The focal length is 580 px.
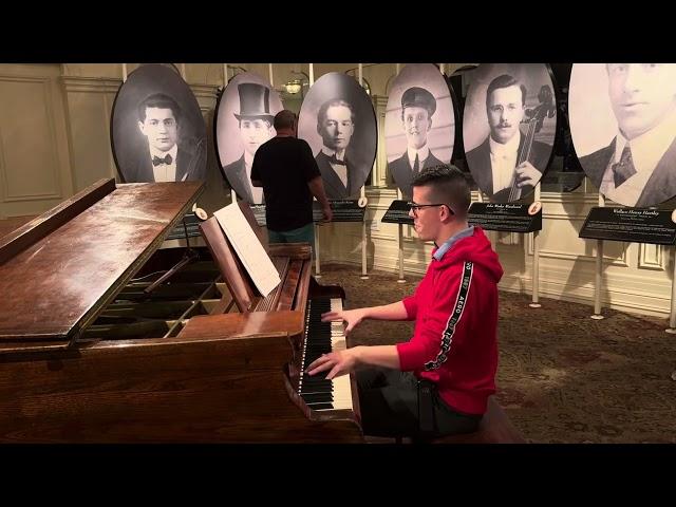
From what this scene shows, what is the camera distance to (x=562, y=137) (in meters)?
5.37

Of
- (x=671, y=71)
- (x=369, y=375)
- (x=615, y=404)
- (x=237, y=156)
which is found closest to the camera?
(x=369, y=375)

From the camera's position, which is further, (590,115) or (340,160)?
(340,160)

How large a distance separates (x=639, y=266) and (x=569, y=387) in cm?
194

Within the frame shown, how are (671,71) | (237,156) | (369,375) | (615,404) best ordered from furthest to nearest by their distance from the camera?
1. (237,156)
2. (671,71)
3. (615,404)
4. (369,375)

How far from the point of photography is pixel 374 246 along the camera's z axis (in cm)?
721

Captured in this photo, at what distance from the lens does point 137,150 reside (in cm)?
535

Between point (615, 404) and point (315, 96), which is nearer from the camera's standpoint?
point (615, 404)

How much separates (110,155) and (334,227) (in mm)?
2897

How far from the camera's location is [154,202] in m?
2.64

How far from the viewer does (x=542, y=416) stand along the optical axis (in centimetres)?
315

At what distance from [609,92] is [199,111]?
3.68 m

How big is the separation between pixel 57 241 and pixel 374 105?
18.4 ft

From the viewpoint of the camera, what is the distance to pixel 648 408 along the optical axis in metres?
3.19

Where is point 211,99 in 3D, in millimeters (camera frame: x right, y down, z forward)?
(-1434, -1746, 6586)

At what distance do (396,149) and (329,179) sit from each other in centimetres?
84

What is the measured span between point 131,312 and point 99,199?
26.1 inches

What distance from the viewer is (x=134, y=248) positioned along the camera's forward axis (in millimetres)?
1921

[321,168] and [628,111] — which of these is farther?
[321,168]

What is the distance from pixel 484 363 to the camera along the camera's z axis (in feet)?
6.16

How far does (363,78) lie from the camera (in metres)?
7.68

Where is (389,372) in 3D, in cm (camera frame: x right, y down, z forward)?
(20, 45, 222)

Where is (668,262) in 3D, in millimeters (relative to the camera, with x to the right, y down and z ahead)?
(2697, 73, 4738)
